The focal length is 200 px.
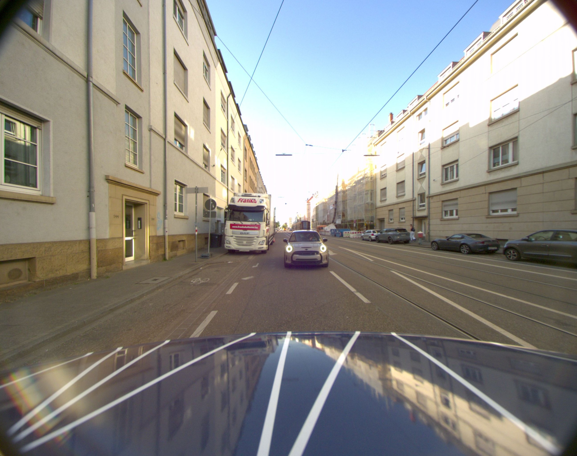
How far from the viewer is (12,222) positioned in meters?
3.97

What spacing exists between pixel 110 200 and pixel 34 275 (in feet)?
8.97

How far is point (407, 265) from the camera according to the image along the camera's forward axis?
886 centimetres

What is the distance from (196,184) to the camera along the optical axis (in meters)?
12.6

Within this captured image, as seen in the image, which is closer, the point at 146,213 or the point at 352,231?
the point at 146,213

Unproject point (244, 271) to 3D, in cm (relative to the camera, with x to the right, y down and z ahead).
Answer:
(-180, 163, 813)

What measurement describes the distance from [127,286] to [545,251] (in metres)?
15.3

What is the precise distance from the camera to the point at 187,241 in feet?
37.4

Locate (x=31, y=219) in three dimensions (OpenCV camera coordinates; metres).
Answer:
(-5.47, -0.22, 4.30)

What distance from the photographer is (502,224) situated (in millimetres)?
13434

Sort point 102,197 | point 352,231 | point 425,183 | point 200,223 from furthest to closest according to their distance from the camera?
point 352,231
point 425,183
point 200,223
point 102,197

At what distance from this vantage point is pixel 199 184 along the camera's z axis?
13120 mm

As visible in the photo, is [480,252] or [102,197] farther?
[480,252]

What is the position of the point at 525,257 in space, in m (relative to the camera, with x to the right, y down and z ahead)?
(10.60, 1.21, 9.09)

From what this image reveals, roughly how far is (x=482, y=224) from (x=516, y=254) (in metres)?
6.60

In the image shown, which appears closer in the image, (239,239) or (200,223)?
(239,239)

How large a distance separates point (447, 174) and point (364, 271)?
18103 millimetres

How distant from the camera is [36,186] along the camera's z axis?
4.50 metres

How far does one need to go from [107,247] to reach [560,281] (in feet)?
45.2

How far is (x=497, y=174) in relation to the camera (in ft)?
45.3

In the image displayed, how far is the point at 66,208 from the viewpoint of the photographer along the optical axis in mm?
4996

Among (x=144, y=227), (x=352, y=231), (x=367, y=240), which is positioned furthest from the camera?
(x=352, y=231)

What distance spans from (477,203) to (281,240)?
1958 cm
